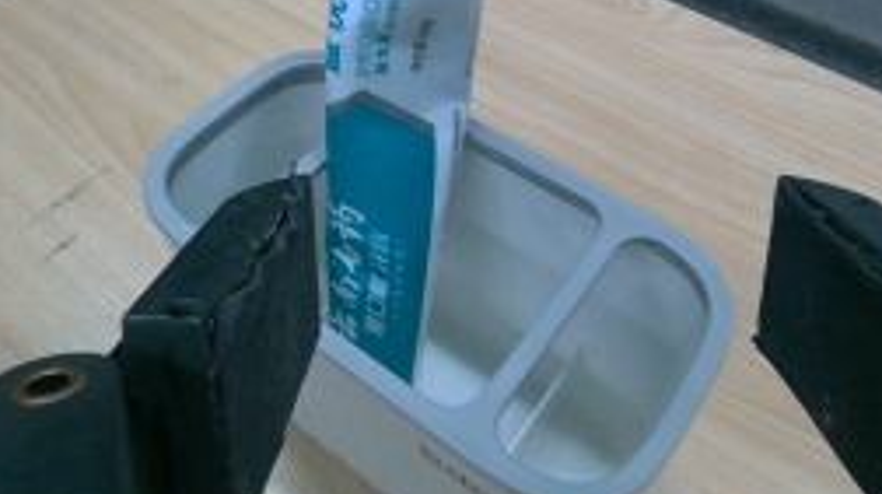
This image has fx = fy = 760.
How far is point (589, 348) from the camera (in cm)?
23.2
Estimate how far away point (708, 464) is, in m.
0.271
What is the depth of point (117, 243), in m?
0.318
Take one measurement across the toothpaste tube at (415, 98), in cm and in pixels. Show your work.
Physical size ≈ 3.7 cm
Opposite edges: (328, 95), (468, 101)
Size in the image = √((468 − 328)² + (101 − 95)²) = 140 px
